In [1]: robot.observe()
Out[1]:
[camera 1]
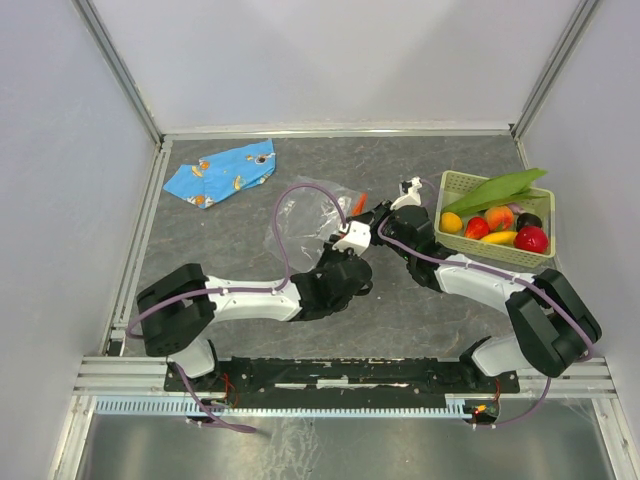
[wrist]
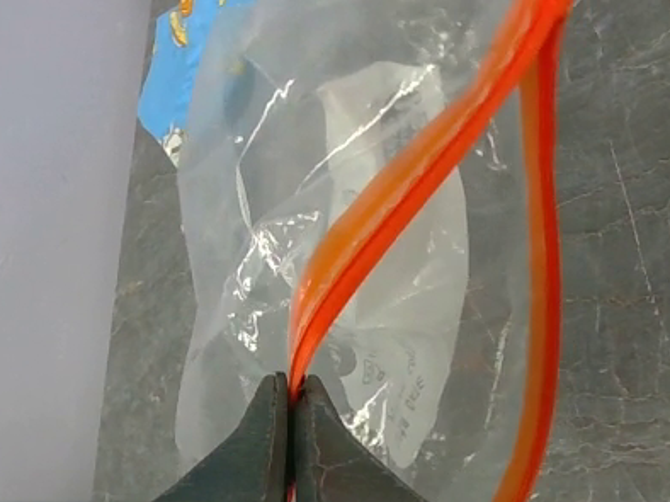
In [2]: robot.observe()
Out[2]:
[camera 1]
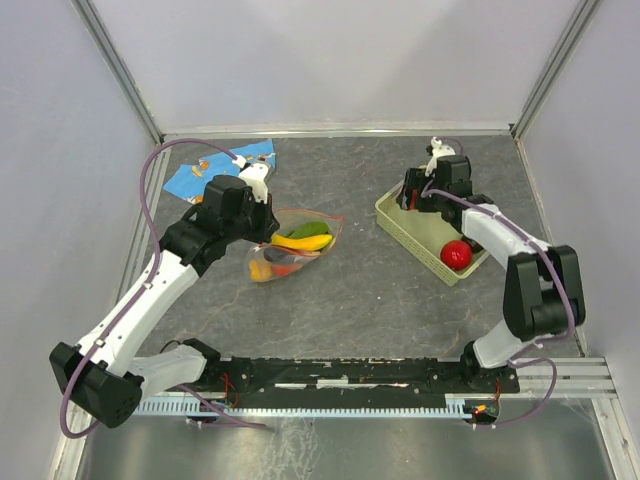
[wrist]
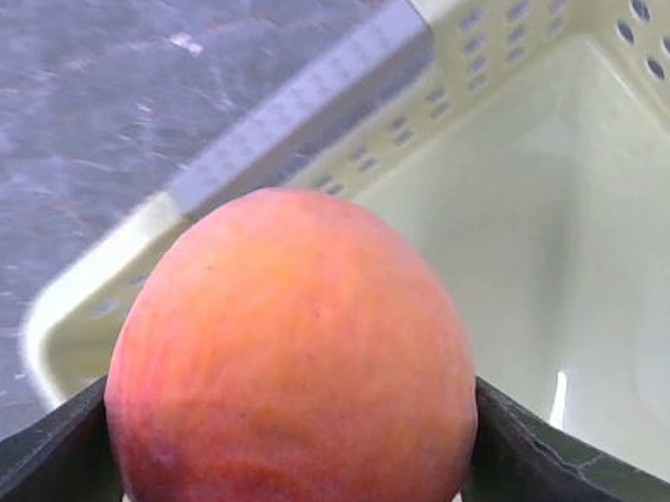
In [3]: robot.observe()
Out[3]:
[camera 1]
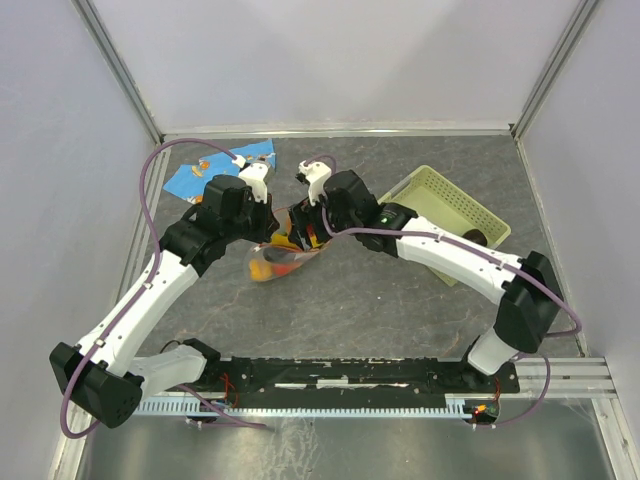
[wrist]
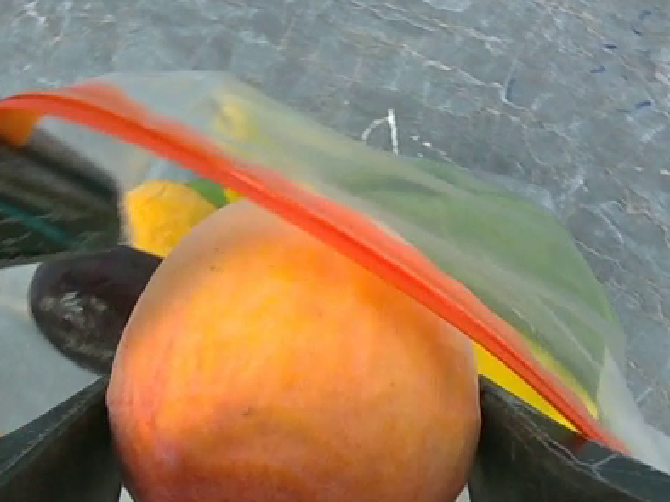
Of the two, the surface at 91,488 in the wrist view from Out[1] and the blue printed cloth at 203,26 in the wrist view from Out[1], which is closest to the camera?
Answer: the blue printed cloth at 203,26 in the wrist view from Out[1]
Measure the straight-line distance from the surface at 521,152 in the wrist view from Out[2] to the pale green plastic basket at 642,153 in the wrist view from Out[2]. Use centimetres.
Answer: 4.0 cm
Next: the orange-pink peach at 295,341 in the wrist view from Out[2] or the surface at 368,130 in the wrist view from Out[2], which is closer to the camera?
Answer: the orange-pink peach at 295,341 in the wrist view from Out[2]
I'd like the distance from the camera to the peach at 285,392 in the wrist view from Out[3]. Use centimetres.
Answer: 10.1 cm
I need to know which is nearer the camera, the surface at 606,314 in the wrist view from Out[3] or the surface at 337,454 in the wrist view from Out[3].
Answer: the surface at 337,454 in the wrist view from Out[3]
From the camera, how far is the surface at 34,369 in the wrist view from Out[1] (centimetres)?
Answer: 69.2 cm
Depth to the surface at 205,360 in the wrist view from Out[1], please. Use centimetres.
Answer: 50.0 cm
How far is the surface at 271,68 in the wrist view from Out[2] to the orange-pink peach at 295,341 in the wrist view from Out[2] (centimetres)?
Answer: 18.5 cm
